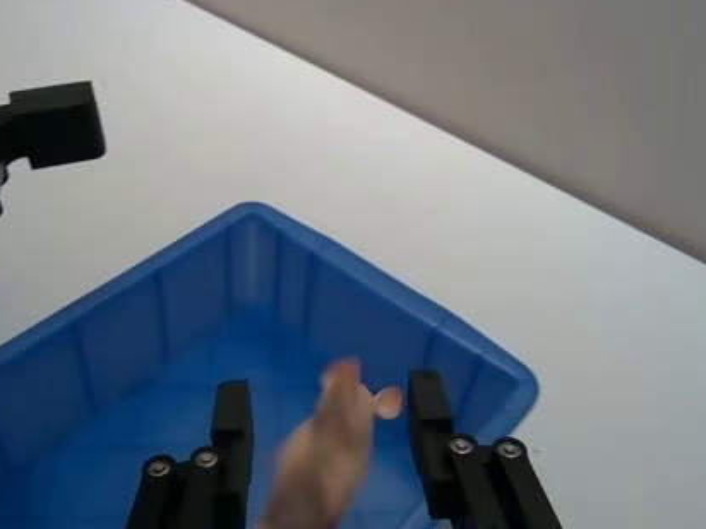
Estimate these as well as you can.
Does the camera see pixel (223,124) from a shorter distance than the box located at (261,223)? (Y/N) N.
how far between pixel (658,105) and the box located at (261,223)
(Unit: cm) 28.0 centimeters.
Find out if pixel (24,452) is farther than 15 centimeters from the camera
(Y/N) Y.
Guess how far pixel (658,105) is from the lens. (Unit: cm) 45.1 centimeters.
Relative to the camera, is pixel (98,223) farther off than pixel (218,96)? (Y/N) N.
